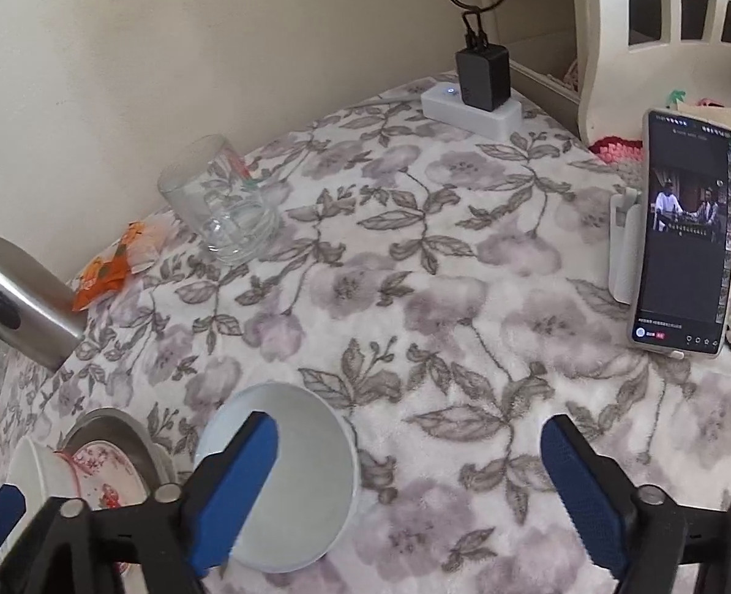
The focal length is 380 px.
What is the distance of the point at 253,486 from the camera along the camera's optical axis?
0.094m

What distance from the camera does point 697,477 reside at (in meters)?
0.145

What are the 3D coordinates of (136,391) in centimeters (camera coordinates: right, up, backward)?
(-24.7, -9.6, -33.8)

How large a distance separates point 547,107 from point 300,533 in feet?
1.649

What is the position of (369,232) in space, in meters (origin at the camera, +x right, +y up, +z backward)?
(0.003, 0.058, -0.337)

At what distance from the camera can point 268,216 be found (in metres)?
0.369

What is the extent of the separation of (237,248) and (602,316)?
330mm

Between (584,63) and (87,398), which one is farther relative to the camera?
(87,398)

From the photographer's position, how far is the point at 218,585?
0.680ft

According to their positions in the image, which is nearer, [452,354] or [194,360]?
[452,354]

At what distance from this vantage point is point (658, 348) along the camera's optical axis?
7.48 inches

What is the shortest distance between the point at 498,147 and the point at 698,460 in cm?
33.7

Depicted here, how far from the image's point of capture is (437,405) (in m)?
0.235

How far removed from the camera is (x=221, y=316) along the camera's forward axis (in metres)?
0.345

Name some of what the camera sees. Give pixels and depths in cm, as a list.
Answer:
- lone bowl [308, 468]: 21.5 cm
- stand [626, 250]: 20.3 cm

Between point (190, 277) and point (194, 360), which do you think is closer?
point (194, 360)

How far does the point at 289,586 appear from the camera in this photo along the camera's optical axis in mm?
196
